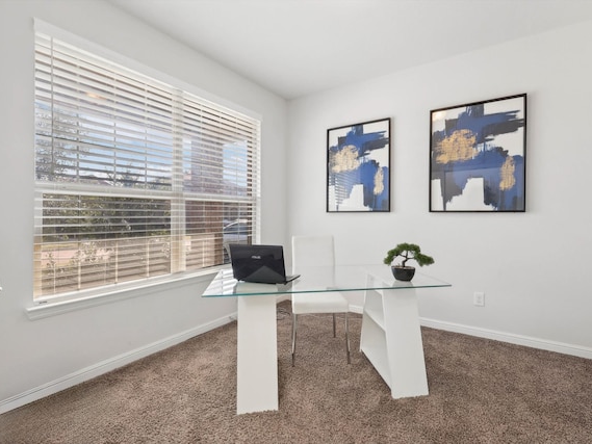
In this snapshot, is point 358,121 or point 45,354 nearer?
point 45,354

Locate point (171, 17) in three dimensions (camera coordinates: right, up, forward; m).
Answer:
(-0.93, 1.54, 2.25)

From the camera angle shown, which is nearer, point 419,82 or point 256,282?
point 256,282

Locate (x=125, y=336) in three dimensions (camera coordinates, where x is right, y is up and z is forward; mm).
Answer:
(-1246, -839, 2204)

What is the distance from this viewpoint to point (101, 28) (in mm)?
2066

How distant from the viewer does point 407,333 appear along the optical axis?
5.86 feet

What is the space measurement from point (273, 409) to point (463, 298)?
2.01 m

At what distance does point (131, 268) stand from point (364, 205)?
2272 millimetres

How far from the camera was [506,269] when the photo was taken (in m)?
2.49

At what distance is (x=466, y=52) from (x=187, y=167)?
8.99 feet

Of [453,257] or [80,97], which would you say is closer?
[80,97]

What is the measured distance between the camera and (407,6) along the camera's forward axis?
2.07m

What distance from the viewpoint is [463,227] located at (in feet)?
8.76

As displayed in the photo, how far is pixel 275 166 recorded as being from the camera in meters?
3.63

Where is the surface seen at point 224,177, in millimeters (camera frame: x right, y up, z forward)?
(-730, 458, 3043)

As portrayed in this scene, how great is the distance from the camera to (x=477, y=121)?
2.56 m

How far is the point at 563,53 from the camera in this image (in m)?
2.25

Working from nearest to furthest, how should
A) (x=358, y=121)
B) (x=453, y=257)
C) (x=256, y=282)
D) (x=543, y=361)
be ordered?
1. (x=256, y=282)
2. (x=543, y=361)
3. (x=453, y=257)
4. (x=358, y=121)

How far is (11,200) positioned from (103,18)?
4.47ft

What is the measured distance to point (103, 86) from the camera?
2105mm

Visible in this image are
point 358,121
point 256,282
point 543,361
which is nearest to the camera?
point 256,282

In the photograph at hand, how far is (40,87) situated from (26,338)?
148 centimetres

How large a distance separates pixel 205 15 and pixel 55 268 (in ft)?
6.71
